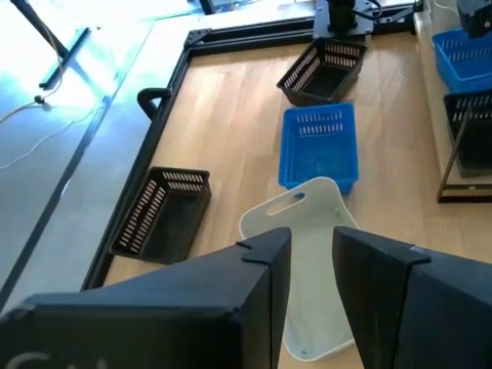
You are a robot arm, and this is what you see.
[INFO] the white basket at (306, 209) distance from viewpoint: 493 mm.
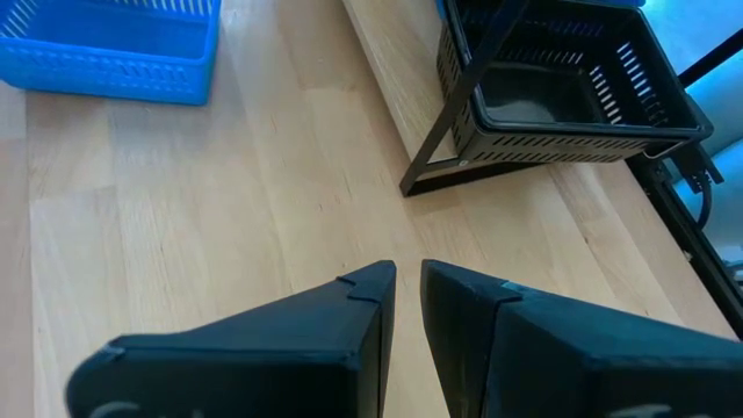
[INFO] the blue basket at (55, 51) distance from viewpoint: 236 mm.
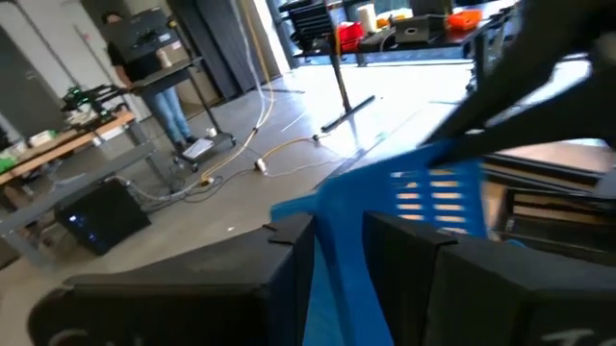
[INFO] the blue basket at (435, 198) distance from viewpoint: 156 mm.
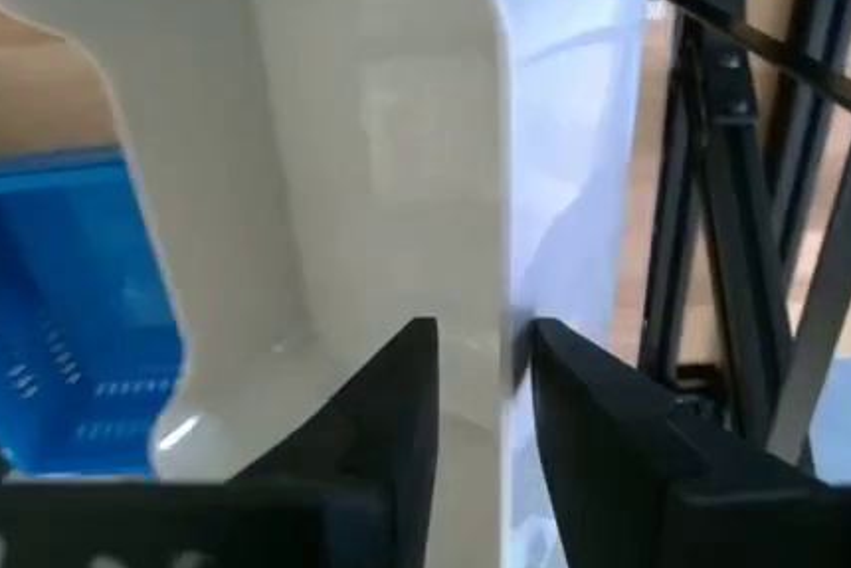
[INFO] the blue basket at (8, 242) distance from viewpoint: 345 mm.
